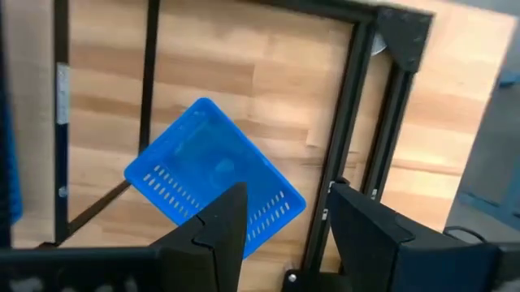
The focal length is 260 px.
Along the approach direction, how far must the gripper still advance to reach the loose blue basket at (213,173)?
=> 0.197 m
how much do we shift the wrist sideways to center the fingers on the loose blue basket at (213,173)
=> 0.073 m left
